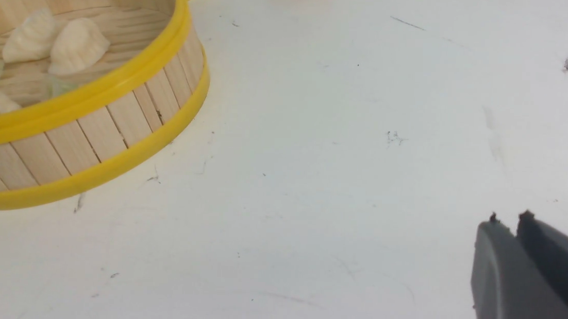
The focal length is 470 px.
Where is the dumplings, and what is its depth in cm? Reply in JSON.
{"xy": [77, 45], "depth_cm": 35.7}
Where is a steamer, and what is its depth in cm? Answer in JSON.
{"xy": [88, 129], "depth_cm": 28.5}
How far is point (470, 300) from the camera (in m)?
0.228
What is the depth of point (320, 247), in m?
0.257
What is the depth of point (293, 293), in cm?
23.9
